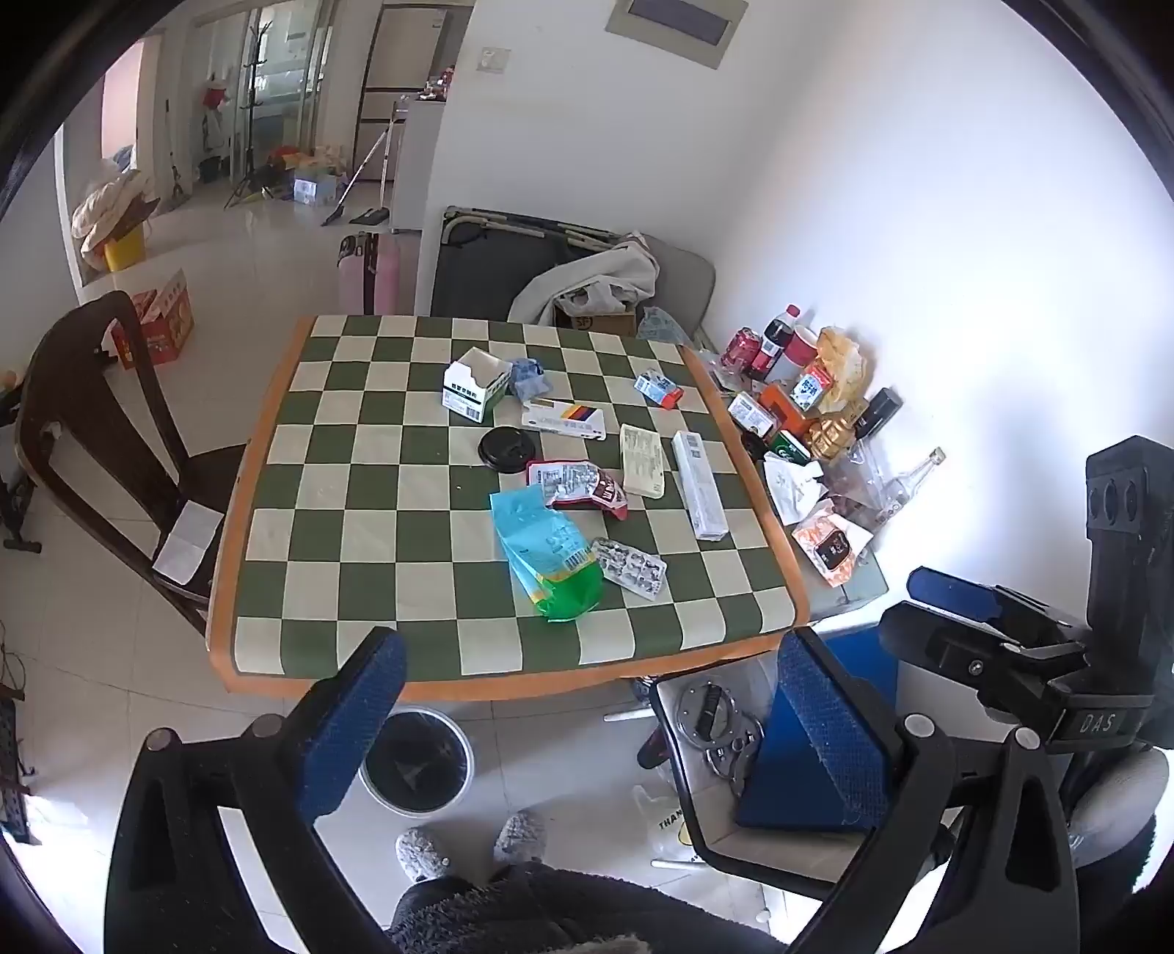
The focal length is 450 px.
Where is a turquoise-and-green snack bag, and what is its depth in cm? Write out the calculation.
Location: (547, 562)
Endpoints: (510, 575), (576, 526)
Span in pixels = √((576 − 510)² + (575 − 526)²) = 82 px
True span ≈ 11.0 cm
Distance from the camera = focal length × true span / span in pixels = 450 × 11.0 / 82 = 60.4 cm
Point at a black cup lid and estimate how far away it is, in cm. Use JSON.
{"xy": [505, 446], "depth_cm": 69.2}
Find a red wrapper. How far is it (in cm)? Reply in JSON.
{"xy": [588, 489], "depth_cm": 68.0}
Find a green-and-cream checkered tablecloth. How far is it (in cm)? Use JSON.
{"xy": [412, 529], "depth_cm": 57.1}
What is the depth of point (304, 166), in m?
2.301
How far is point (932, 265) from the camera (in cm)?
63.0
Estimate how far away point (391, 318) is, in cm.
80.6
